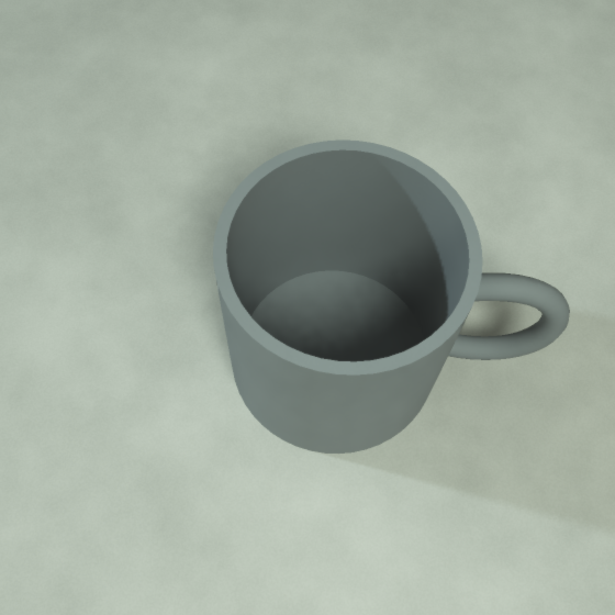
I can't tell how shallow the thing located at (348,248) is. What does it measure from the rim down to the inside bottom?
9 cm.
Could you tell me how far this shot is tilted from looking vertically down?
26 degrees.
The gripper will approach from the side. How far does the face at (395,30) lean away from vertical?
90 degrees.
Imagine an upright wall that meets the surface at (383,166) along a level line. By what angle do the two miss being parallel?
0 degrees.
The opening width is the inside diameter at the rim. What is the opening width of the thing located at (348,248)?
8 cm.
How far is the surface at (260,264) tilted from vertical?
0 degrees.
